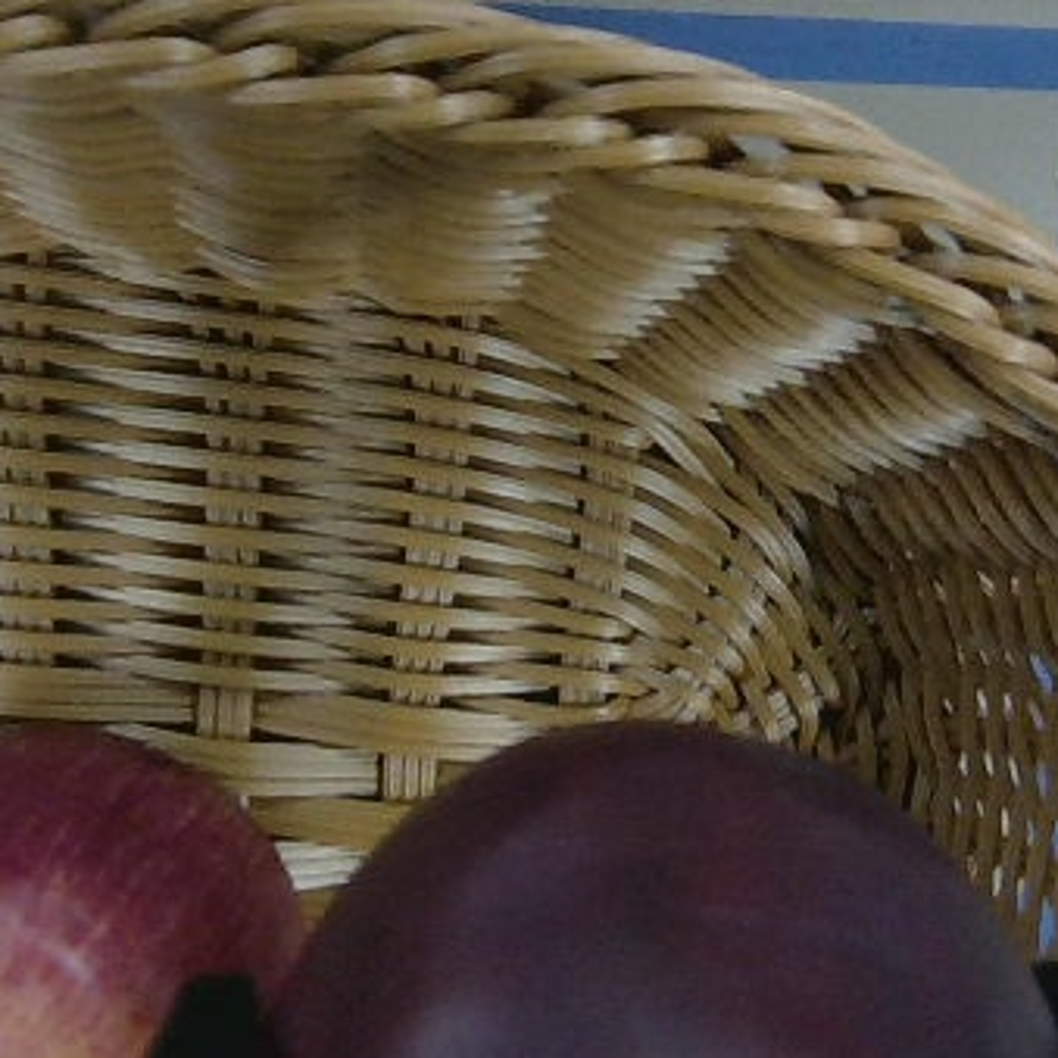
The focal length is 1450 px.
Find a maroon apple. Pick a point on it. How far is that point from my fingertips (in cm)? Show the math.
Where the fingertips would meet: at (637, 1019), depth ≈ 16.0 cm
Maroon apple: at (660, 987), depth ≈ 12.9 cm
Ahead = object depth - fingertip depth = 12.9 - 16.0 = -3.1 cm
Right of the fingertips ≈ 0.0 cm
Down from the fingertips ≈ -1.4 cm
Distance = √(ahead² + right² + down²) = √((-3.1)² + 0.0² + (-1.4)²) = 3.4 cm
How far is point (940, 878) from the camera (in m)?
0.148
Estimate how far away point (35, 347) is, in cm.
21.7
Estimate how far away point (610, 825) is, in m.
0.147
